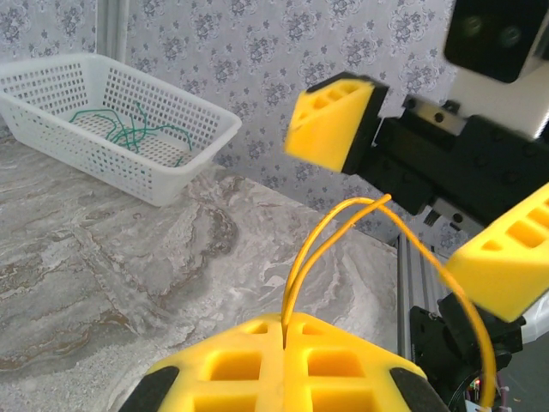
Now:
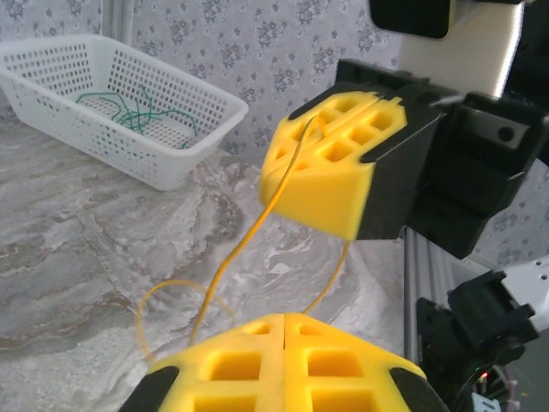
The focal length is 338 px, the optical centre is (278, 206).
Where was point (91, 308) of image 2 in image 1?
[89, 327]
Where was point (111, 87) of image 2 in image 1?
[106, 103]
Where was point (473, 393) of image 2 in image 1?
[467, 400]
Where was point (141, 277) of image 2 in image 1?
[139, 294]
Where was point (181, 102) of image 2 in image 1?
[175, 117]
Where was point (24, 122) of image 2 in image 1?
[20, 141]
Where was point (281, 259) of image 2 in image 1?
[276, 272]
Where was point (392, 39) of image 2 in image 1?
[380, 53]
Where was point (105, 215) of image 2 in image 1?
[101, 232]
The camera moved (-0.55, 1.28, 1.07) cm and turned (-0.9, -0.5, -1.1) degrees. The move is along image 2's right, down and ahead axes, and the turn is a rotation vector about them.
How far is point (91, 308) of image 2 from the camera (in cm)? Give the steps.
Same point in image 1: (89, 327)
Lens distortion: small
Corrected for the turn = (89, 327) rotated by (0.9, 0.5, 1.1) degrees = (92, 317)
Shift in y = 317 - 308 = 9 px, too small to triangulate
Depth: about 35.9 cm
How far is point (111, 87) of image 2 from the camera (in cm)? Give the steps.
Same point in image 1: (106, 103)
Lens distortion: small
Corrected for the turn = (106, 103) rotated by (0.9, 0.5, 1.1) degrees = (111, 94)
Shift in y = 94 - 87 = 7 px, too small to triangulate
Depth: about 68.9 cm
